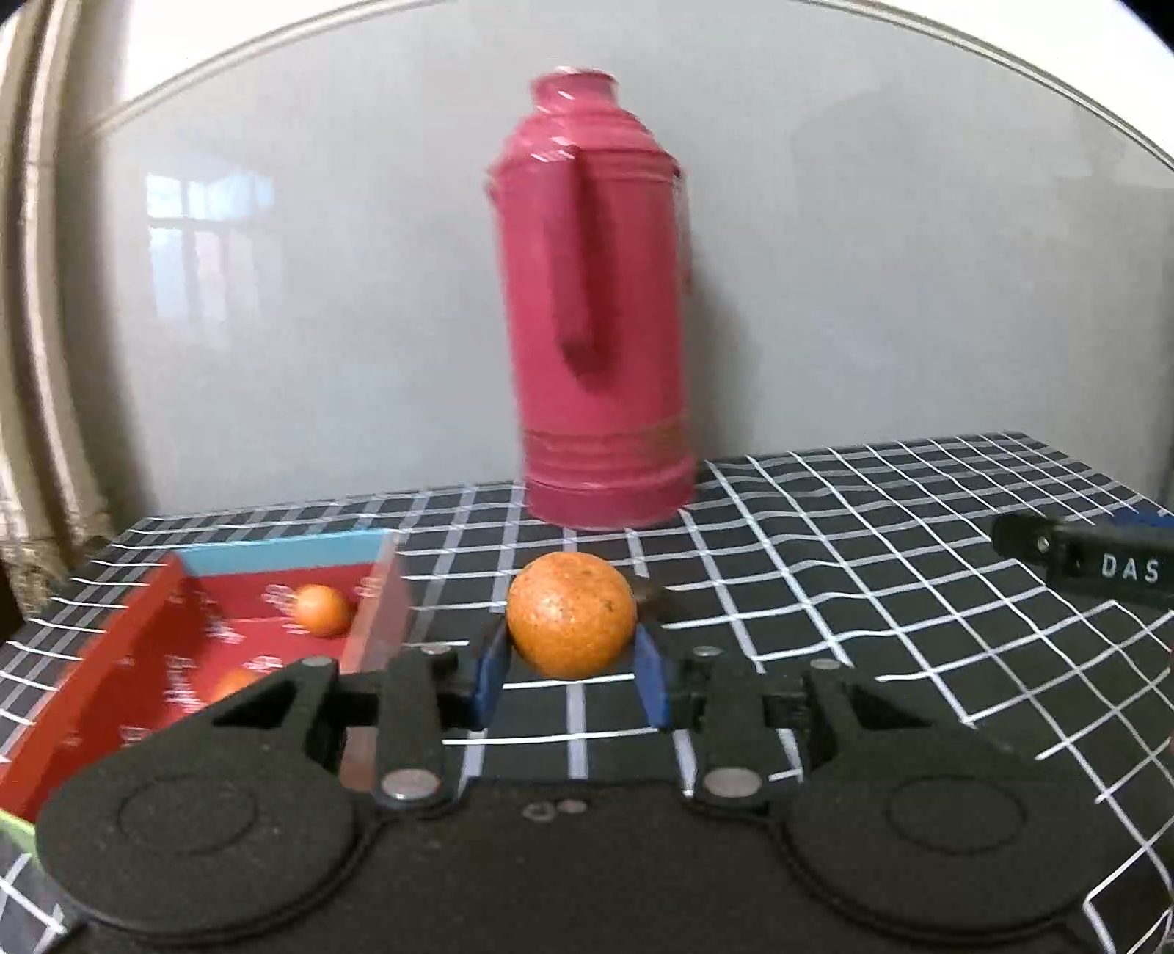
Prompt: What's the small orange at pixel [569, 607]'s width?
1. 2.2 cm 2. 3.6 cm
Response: 2

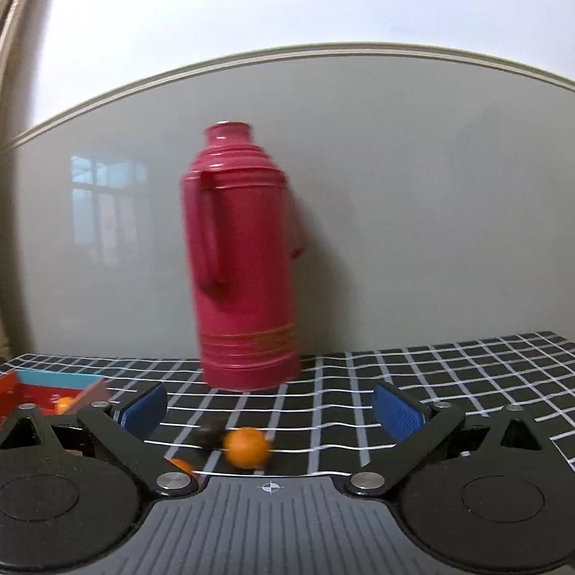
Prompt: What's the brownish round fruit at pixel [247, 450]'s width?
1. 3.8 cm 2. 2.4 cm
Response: 1

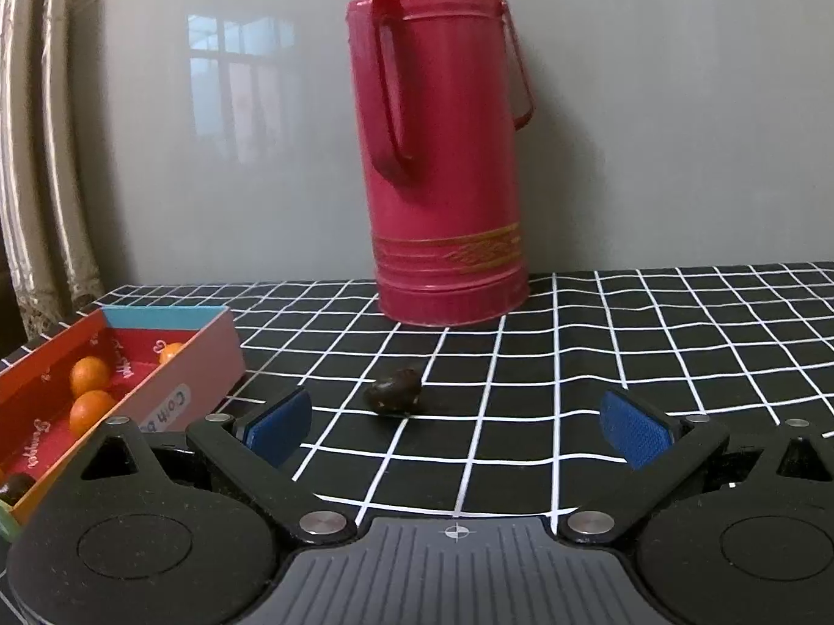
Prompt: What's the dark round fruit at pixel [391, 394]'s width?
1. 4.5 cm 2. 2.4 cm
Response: 2

